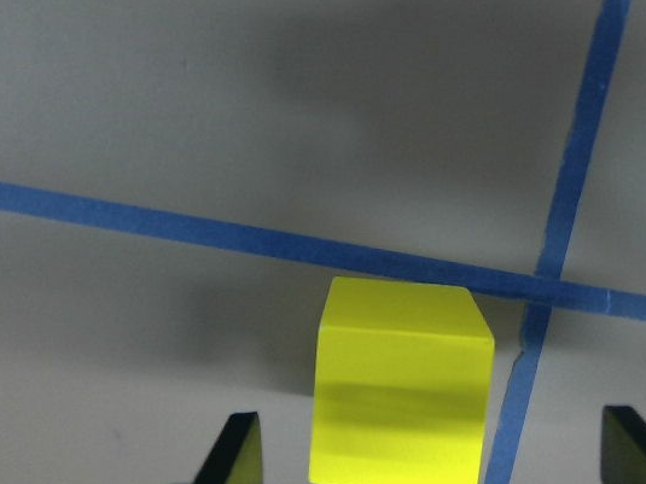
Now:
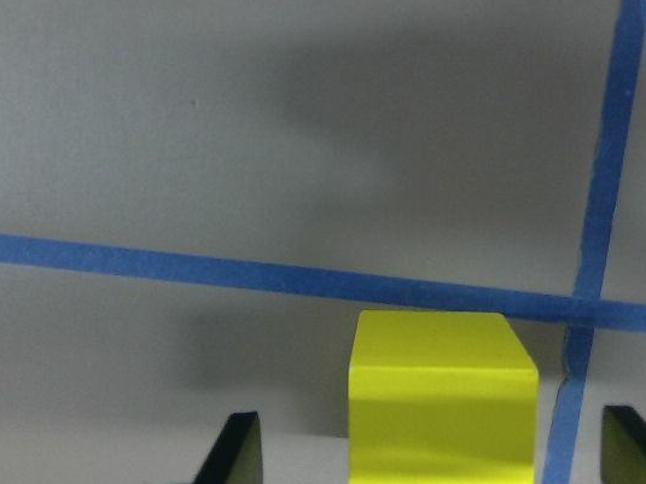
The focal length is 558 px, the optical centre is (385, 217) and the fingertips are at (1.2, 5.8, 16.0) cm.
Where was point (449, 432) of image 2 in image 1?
[409, 392]
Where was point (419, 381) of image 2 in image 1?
[384, 344]
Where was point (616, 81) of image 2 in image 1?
[592, 74]
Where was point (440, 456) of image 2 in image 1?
[398, 412]
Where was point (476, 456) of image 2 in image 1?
[431, 415]
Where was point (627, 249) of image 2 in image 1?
[589, 233]
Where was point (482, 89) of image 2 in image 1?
[465, 68]
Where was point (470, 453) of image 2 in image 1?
[426, 411]
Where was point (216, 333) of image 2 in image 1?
[195, 291]
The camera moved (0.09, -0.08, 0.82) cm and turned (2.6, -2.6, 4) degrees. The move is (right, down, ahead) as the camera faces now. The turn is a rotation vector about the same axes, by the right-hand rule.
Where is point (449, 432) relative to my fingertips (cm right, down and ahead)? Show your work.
Same point in image 1: (409, 392)
Lens distortion: small
Without the rotation = (409, 392) rotated by (-2.6, 2.6, -4) degrees = (448, 418)
Shift in y = 418 - 432 = -14 px
Pixels from centre = 418 - 217 = 201 px
Depth = (focal length * move down - pixels from centre * move ahead) / shift = (558 * (-0.08) - 201 * 0.82) / (-14) = (-44.64 - 164.82) / (-14) = -209.46 / (-14) = 15.0 cm
Right of the camera = (x - centre x) * depth / focal length = (449 - 385) * 15.0 / 558 = 1.7 cm
Down from the camera = (y - centre y) * depth / focal length = (432 - 217) * 15.0 / 558 = 5.8 cm
Offset = (right, down, depth) - fingertips = (1.7, 5.8, 15.0) - (1.2, 5.8, 16.0) = (0.5, 0.0, -1.0) cm
Is that point where the fingertips would close? yes
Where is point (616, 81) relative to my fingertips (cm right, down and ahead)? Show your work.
Same point in image 1: (592, 74)
Lens distortion: small
Without the rotation = (592, 74) rotated by (-2.6, 2.6, -4) degrees = (609, 83)
Shift in x = 609 - 616 = -7 px, too small to triangulate
Depth: about 18.7 cm
Right of the camera = (x - centre x) * depth / focal length = (616 - 385) * 18.7 / 558 = 7.7 cm
Down from the camera = (y - centre y) * depth / focal length = (81 - 217) * 18.7 / 558 = -4.6 cm
Offset = (right, down, depth) - fingertips = (7.7, -4.6, 18.7) - (1.2, 5.8, 16.0) = (6.5, -10.4, 2.7) cm
Is that point where the fingertips would close? no
